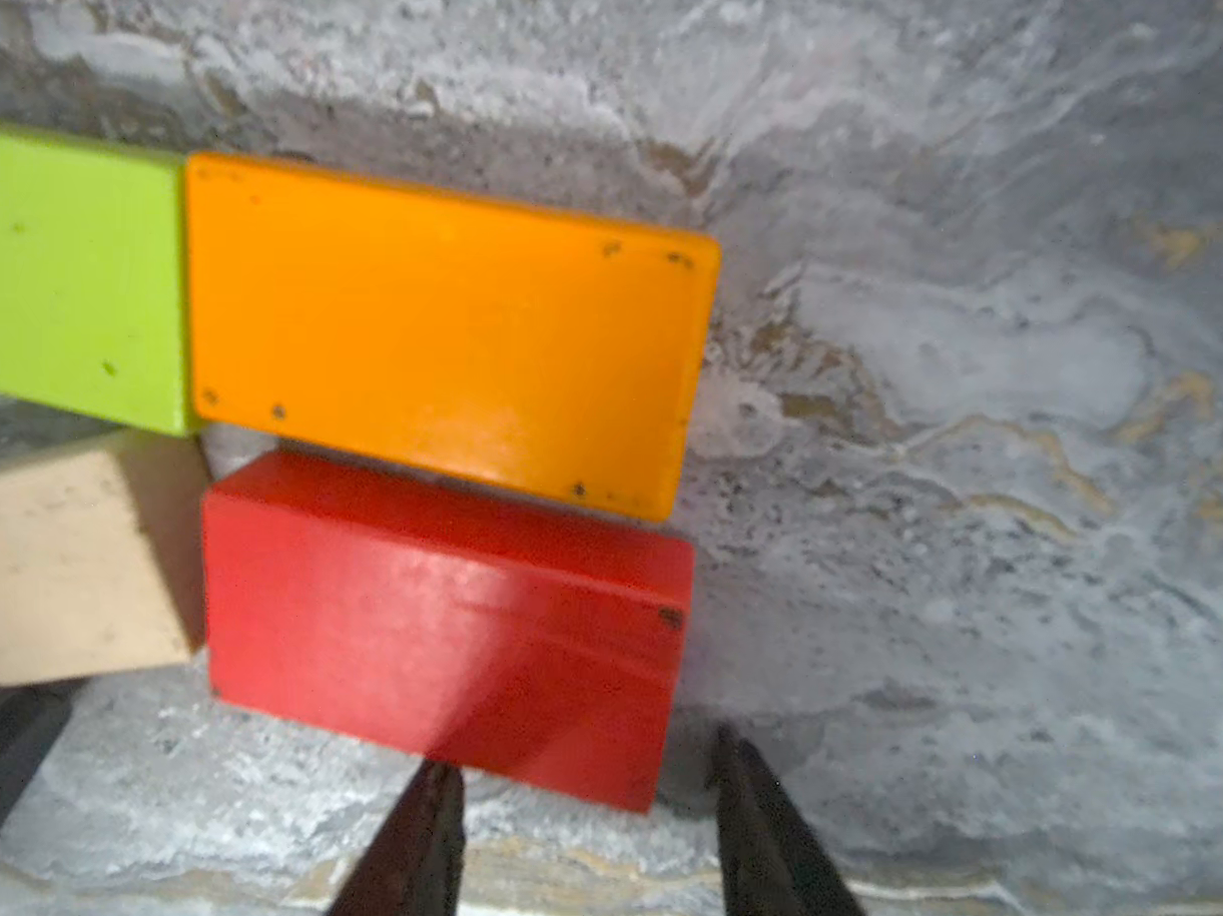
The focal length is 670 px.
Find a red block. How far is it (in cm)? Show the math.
Position in the image: (469, 629)
Opposite edges: (206, 567), (676, 678)
Size in the image = sqrt((676 - 206)^2 + (678 - 567)^2) = 483 px
Actual size: about 5.9 cm
Depth = focal length * actual size / size in the image = 670 * 5.9 / 483 = 8.2 cm
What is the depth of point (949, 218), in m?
0.074
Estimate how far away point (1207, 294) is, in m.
0.072
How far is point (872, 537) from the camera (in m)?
0.085
